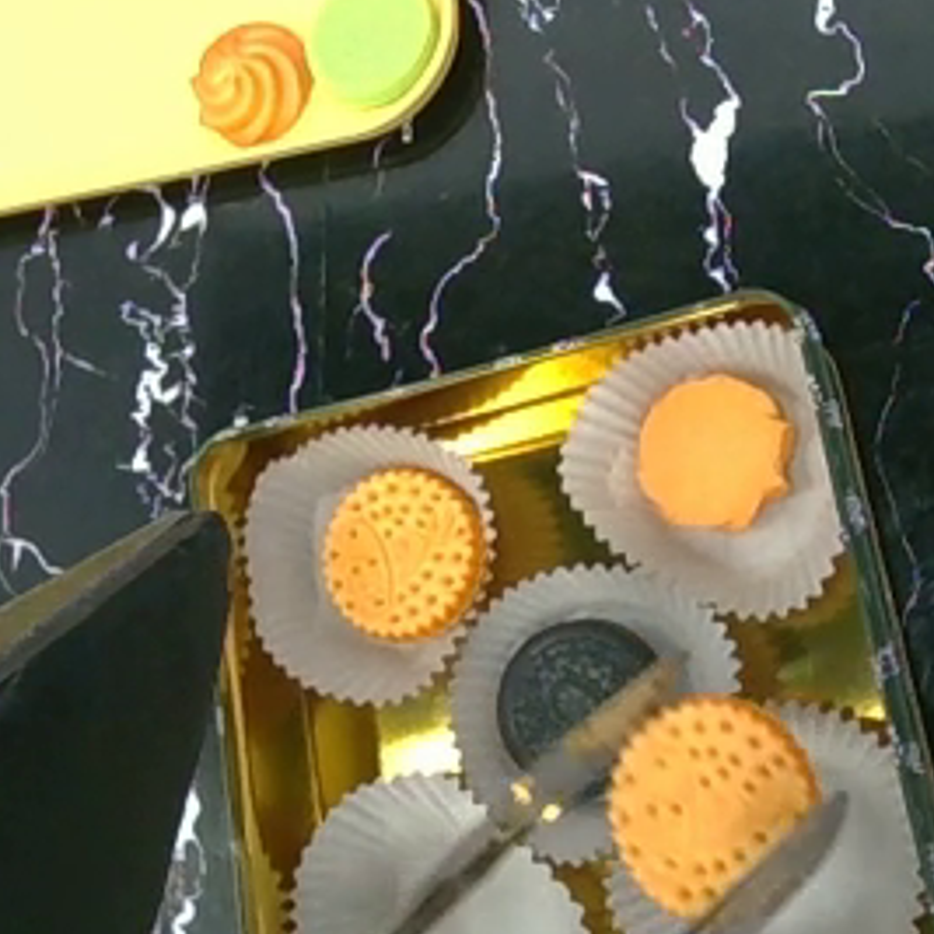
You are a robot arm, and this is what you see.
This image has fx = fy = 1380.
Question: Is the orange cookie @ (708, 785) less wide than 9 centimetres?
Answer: yes

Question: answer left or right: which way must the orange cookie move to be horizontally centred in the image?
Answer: left

